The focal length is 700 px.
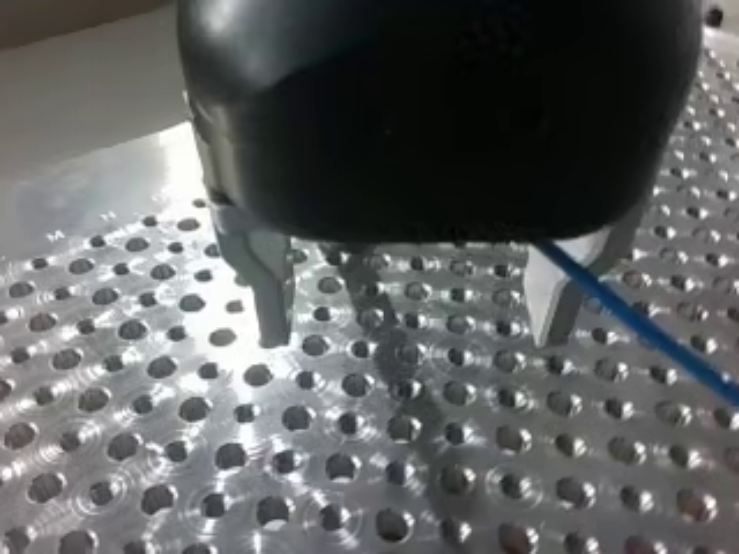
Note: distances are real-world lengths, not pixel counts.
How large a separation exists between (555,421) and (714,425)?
41 millimetres

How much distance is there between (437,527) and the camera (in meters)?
0.162

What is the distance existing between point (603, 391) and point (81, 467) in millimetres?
139

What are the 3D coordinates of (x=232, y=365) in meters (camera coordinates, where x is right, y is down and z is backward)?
(-0.040, 0.026, -0.202)

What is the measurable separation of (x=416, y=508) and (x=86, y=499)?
7.9cm

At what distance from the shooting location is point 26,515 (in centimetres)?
16.4

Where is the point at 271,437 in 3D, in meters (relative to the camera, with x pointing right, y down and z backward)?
(-0.026, 0.042, -0.182)

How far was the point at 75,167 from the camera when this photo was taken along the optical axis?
11.35 inches

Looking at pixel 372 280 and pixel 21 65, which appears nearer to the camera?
pixel 372 280

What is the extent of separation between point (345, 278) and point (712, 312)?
11.6 centimetres

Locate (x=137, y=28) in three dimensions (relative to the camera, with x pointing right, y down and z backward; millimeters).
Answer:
(-770, -823, -2355)

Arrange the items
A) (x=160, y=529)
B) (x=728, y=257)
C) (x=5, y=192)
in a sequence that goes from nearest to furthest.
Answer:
(x=160, y=529) < (x=728, y=257) < (x=5, y=192)

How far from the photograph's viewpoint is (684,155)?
29.5 cm

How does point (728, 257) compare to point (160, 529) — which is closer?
point (160, 529)

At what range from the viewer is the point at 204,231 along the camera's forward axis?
0.830ft

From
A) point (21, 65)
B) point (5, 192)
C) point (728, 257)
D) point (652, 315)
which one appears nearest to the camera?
point (652, 315)

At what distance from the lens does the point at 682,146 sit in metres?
0.300

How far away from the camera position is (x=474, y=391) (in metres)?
0.194

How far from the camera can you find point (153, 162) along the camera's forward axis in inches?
11.44

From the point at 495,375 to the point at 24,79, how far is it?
7.279 feet

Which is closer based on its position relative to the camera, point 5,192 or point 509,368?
point 509,368

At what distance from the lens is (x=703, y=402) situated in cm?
19.2

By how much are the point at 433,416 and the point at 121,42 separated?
2.376 metres
